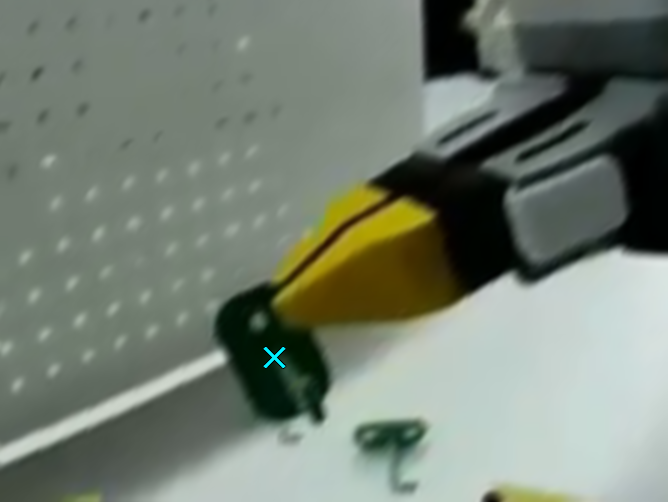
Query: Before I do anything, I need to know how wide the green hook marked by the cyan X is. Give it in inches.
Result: ~0.9 inches
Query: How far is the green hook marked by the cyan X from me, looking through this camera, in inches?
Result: ~6.7 inches
